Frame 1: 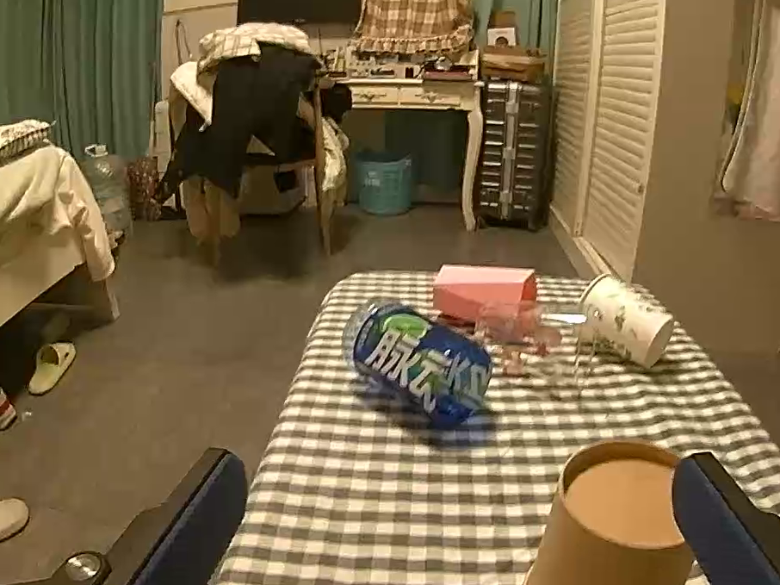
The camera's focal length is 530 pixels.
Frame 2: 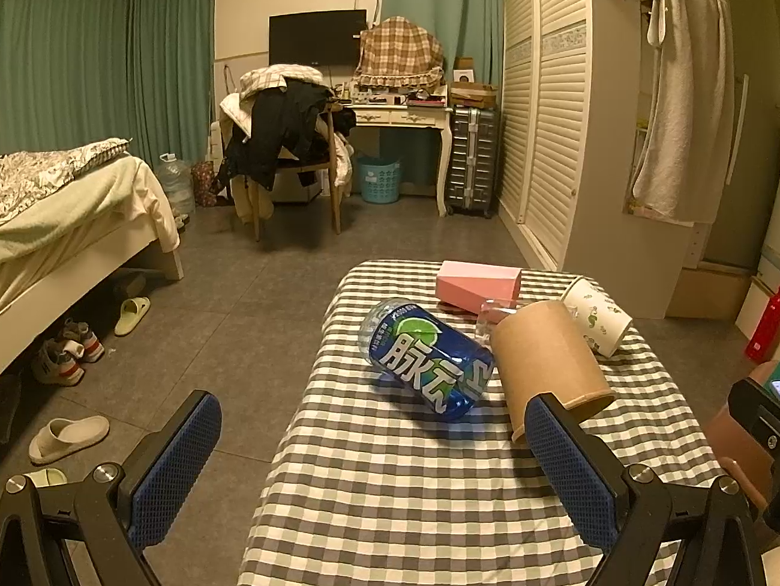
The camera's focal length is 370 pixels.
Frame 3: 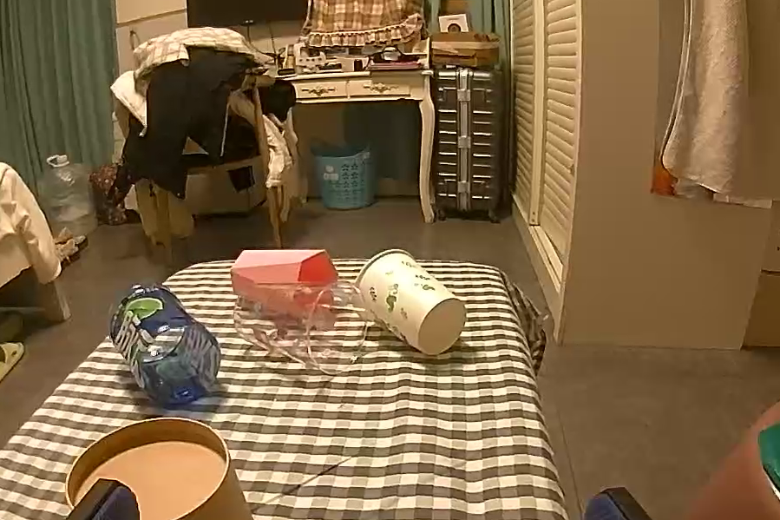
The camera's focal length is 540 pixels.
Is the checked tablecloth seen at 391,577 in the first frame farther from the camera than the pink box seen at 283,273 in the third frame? Nope.
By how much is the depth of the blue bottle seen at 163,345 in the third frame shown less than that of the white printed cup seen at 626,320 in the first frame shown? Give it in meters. 0.109 m.
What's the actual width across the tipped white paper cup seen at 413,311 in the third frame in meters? 0.059 m.
